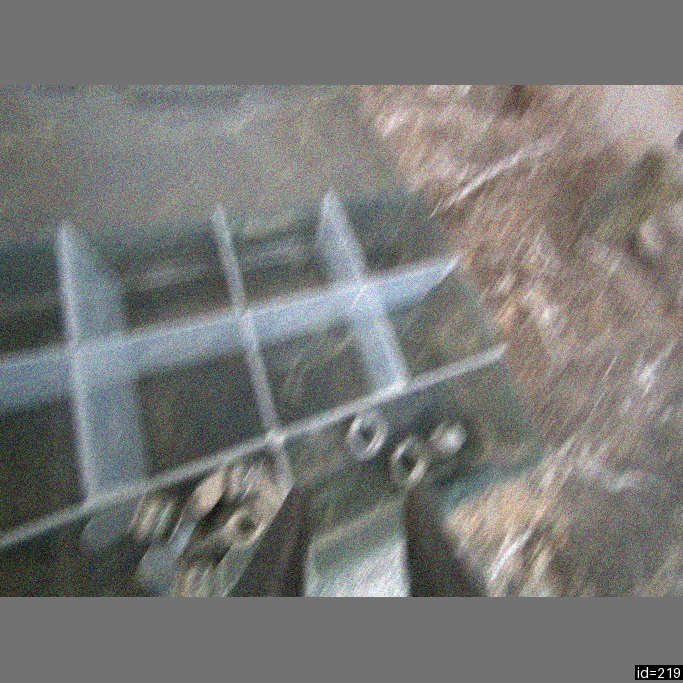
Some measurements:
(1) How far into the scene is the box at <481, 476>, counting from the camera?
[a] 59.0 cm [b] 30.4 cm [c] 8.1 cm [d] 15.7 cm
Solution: d
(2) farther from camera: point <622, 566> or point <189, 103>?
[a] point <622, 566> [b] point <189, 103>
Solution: b
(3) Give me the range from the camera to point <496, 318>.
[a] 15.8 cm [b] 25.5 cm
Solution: b
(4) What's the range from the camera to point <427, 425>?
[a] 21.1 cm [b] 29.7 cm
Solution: a
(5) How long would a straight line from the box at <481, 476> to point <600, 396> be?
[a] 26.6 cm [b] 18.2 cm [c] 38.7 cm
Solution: b
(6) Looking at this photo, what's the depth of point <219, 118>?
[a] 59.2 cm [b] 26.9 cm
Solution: b
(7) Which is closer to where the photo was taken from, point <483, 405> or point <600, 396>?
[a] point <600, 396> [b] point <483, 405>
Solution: b
